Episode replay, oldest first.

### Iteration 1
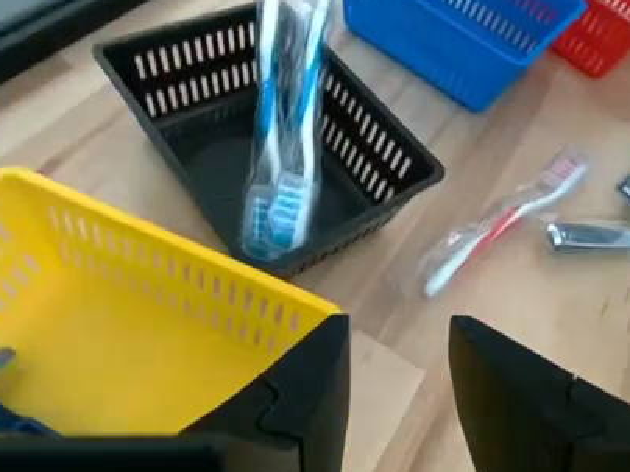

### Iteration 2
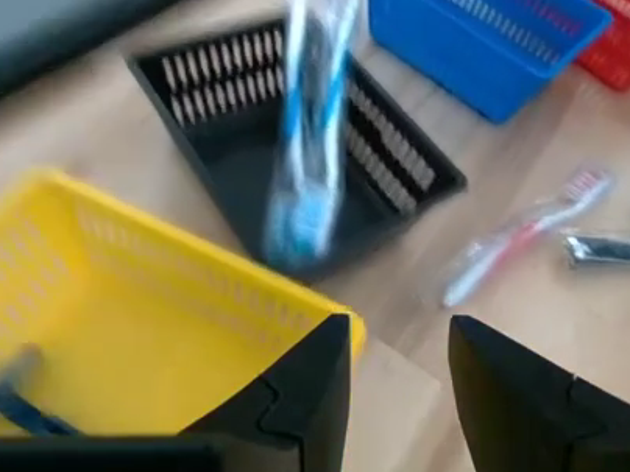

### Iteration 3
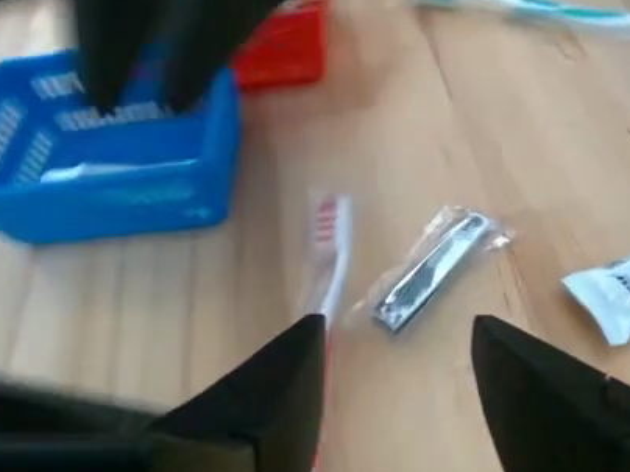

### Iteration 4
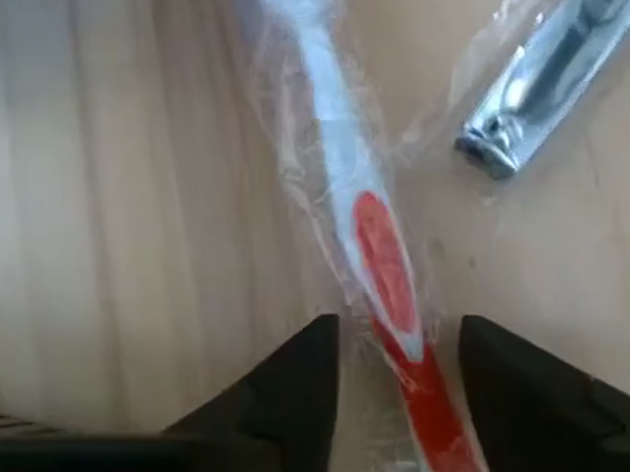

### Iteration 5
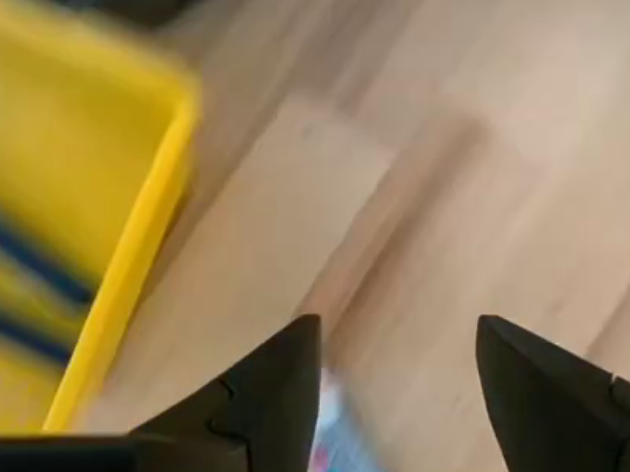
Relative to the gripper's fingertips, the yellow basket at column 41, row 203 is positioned 11.3 centimeters to the left, 1.5 centimeters up and 6.2 centimeters forward.
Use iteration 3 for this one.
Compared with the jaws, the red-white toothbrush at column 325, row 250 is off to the left.
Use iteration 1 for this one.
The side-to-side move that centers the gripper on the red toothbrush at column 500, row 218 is 7.8 centimeters to the right.
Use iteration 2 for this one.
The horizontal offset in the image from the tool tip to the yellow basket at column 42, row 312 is 15.3 centimeters to the left.
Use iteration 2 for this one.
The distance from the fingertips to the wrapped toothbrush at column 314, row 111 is 18.8 centimeters.
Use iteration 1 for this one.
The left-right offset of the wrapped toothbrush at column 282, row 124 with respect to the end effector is 4.9 centimeters to the left.
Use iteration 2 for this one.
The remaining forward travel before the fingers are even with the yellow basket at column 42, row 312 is 10.7 centimeters.
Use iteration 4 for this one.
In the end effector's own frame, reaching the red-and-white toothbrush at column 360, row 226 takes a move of 0.9 centimeters to the left, 2.2 centimeters up and 1.2 centimeters forward.
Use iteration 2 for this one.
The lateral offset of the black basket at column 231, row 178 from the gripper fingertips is 8.3 centimeters to the left.
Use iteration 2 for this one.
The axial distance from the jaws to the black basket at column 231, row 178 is 19.2 centimeters.
